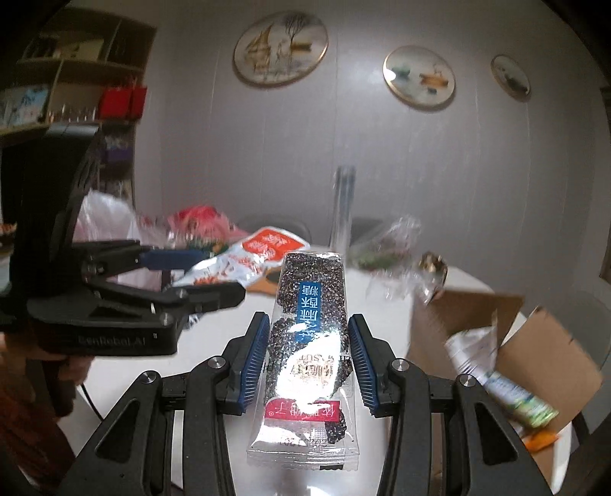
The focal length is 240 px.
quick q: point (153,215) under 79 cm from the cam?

no

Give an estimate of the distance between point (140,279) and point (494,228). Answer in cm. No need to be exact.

158

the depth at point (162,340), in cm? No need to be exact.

9

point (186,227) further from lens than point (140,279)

yes

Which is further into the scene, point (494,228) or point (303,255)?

point (494,228)

